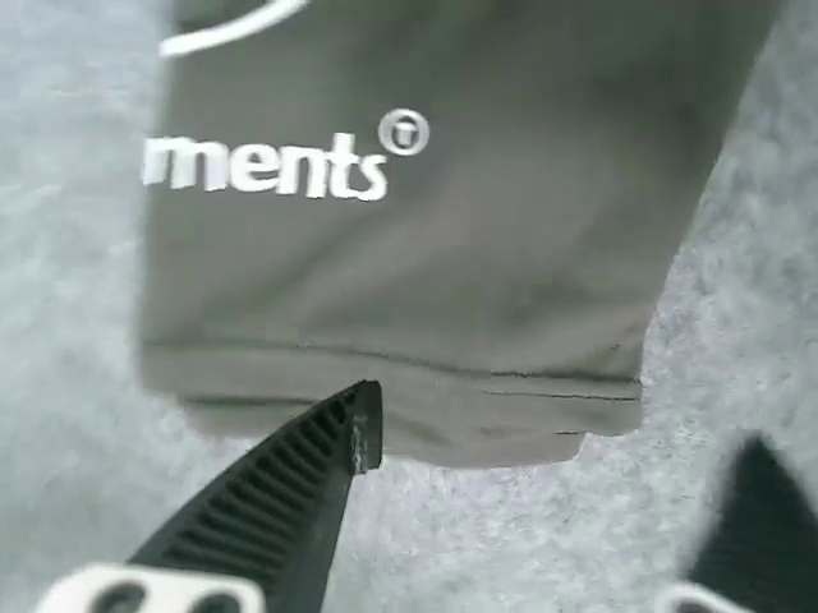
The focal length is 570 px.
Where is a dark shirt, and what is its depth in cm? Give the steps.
Position in the image: (423, 242)
Endpoints: (145, 233), (685, 233)
Size in the image = 685 - 145 = 540 px
Physical size: about 17.8 cm
Distance from the camera = focal length * physical size / size in the image = 570 * 17.8 / 540 = 18.8 cm
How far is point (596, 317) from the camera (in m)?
0.19
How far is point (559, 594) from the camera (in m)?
0.24
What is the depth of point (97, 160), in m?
0.19
